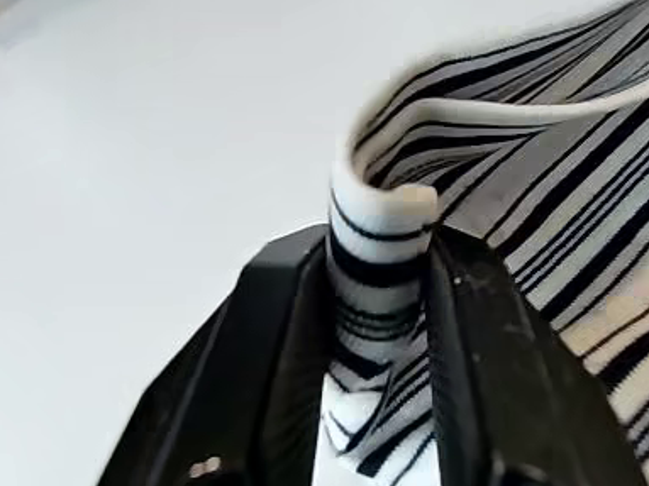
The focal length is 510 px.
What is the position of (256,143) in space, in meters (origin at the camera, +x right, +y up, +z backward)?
(-0.029, 0.044, -0.226)

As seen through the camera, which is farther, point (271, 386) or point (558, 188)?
point (558, 188)

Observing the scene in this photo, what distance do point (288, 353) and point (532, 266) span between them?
0.08 meters

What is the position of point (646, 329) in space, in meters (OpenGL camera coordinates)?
(0.076, -0.021, -0.113)

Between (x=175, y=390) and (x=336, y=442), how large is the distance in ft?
0.20

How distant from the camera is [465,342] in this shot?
0.204 feet

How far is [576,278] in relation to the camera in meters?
0.12

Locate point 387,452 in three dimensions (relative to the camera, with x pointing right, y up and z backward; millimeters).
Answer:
(14, -44, -110)

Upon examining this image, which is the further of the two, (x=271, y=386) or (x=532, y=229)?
(x=532, y=229)

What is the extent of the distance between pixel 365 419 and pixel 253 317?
0.05 meters

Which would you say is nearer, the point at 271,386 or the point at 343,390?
the point at 271,386

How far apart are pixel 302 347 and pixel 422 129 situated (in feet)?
0.15

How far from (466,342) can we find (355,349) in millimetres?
33

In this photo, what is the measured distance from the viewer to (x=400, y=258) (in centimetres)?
7.9

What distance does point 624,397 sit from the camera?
108 mm

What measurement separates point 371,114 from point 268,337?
42 mm

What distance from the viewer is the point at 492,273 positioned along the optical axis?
0.07 meters

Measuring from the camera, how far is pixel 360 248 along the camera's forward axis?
79 millimetres

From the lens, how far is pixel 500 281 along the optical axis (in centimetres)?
7.0

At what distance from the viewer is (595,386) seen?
0.188 feet

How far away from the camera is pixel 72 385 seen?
174mm
